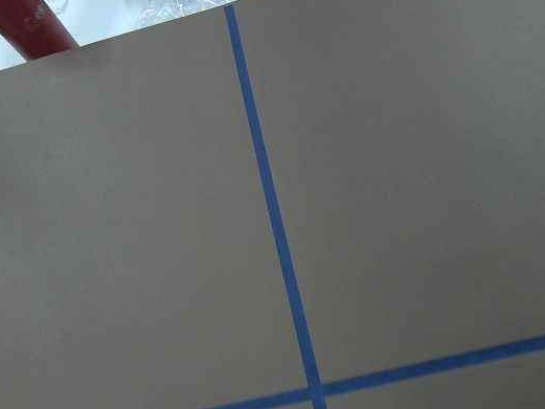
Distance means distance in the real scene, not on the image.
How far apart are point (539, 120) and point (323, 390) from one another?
28.7 centimetres

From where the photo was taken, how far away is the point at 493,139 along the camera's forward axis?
0.415m

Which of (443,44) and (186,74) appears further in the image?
(186,74)

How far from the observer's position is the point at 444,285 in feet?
1.293

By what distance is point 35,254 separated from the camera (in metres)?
0.464

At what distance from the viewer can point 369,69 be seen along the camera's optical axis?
0.449m

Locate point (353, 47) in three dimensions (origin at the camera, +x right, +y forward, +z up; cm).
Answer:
(7.5, 45.8, 14.7)

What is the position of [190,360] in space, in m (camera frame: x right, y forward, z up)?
(-0.070, 0.414, -0.134)

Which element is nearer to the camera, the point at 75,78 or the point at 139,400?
the point at 139,400

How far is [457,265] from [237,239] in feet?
0.608

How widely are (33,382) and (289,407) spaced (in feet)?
0.765

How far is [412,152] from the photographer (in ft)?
1.392

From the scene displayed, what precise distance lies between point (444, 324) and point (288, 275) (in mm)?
131

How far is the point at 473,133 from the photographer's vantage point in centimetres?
41.9

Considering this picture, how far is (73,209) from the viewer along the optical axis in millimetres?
469

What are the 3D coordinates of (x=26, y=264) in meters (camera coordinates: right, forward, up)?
(-0.236, 0.463, -0.057)

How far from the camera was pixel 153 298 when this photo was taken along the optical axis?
0.434m

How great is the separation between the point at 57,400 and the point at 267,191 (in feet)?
0.864

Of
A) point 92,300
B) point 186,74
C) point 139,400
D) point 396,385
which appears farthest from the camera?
point 186,74

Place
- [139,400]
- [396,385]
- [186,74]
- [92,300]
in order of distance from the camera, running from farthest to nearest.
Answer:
[186,74], [92,300], [139,400], [396,385]

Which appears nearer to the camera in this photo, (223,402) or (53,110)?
(223,402)

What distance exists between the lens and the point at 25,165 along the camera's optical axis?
1.607 feet

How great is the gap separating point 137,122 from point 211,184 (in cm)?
10.3
